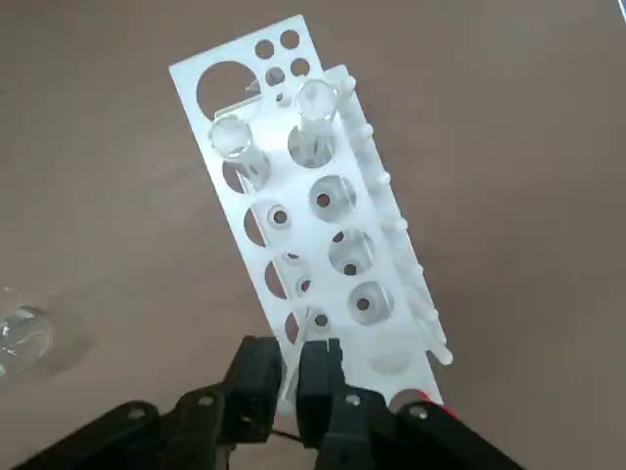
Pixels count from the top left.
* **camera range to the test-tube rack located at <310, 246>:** 18.7 cm
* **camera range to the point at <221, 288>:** 28.8 cm
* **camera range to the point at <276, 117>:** 18.2 cm
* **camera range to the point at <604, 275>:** 29.3 cm
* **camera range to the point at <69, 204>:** 28.1 cm
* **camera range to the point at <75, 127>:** 27.6 cm
